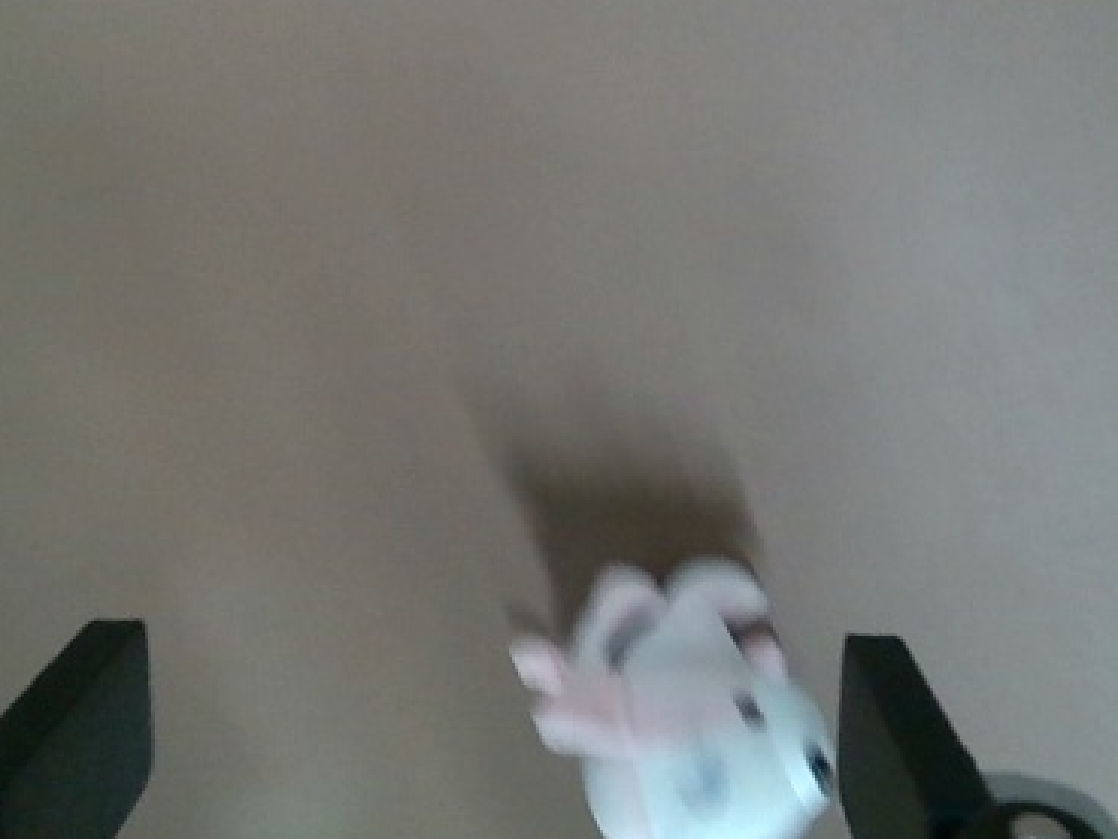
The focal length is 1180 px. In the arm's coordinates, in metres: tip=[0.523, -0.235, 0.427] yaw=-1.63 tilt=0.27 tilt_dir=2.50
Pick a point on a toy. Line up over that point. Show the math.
Toy: at (686, 719)
Spot straight below the gripper: (677, 120)
Error right in the picture ≈ 0.014 m
Error up in the picture ≈ -0.250 m
Picture right, in the arm's axes = (cos(yaw), sin(yaw)) = (cos(-1.63), sin(-1.63)) = (-0.059, -0.998)
Picture up, in the arm's axes = (-sin(yaw), cos(yaw)) = (0.998, -0.059)
Move = error right · picture right + error up · picture up = 0.014 · (-0.059, -0.998) + (-0.250) · (0.998, -0.059) = (-0.250, 0.001) m
Target = tip + move = (0.523, -0.235) + (-0.250, 0.001) = (0.273, -0.234) m
Distance to move = √((-0.250)² + 0.001²) = 0.250 m
Lined up before moving (within 0.02 m)? 0.250 ≥ 0.02, so no
